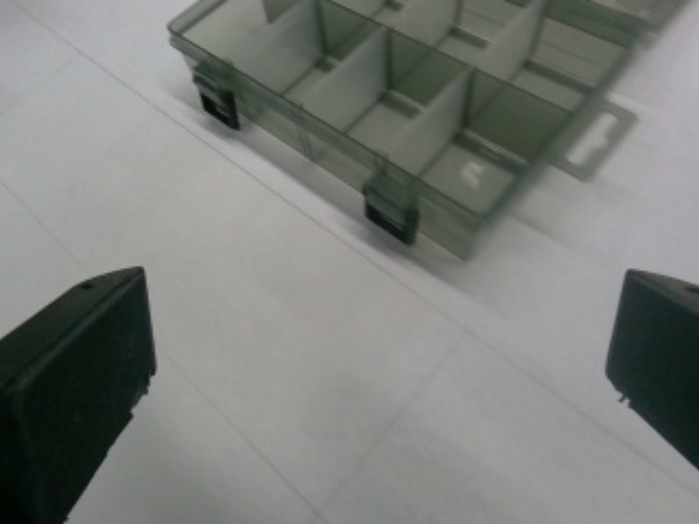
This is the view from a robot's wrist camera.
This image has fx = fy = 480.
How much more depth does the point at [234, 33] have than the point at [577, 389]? 3.7 inches
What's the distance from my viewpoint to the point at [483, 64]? 8.5 inches
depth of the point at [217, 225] 9.3 inches
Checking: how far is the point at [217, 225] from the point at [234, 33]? 4.9 inches
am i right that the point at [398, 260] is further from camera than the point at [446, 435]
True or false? true
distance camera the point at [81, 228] 9.7 inches
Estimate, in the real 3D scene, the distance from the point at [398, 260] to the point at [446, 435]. 3.0 inches
